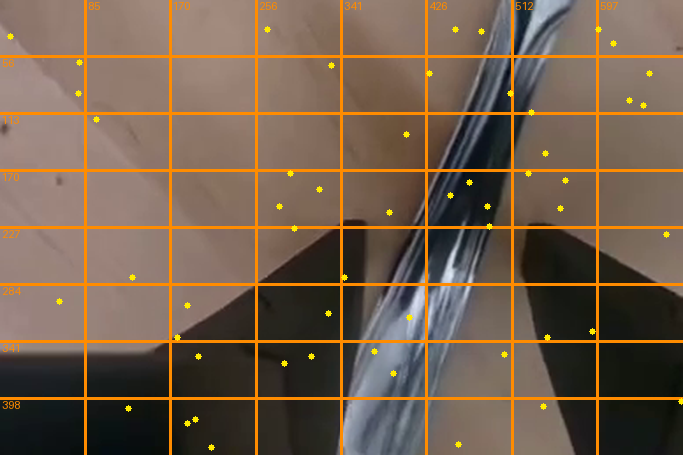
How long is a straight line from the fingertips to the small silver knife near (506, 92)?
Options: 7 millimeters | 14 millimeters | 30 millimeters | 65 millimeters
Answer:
30 millimeters
